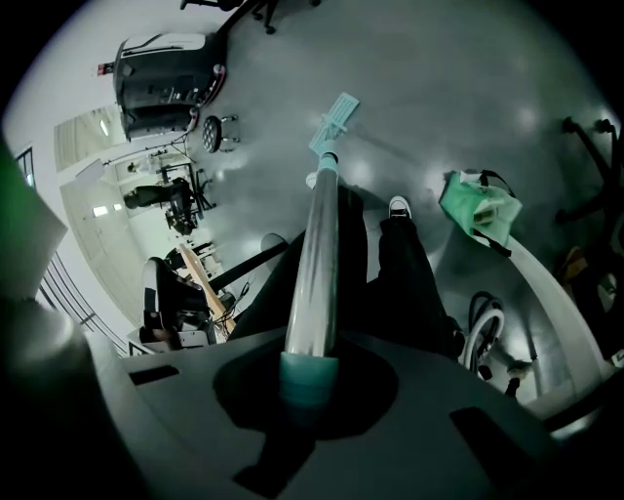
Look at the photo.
What's the distance to point (217,307) from the camera position?
Approximately 0.589 m.
camera to point (218,264) distance pls
Approximately 3.250 m.
Could you check if point (360,197) is closer to the camera than 0.4 m? Write 1 for yes and 0 for no.
0
If you stretched a string from point (218,264) straight to point (441,184), how long would it be?
Approximately 4.010 m.
Is point (275,219) nearer the camera than point (254,228) is? Write 1 for yes and 0 for no.
1
How far from the camera would you say point (368,151) is?
Approximately 0.629 m.
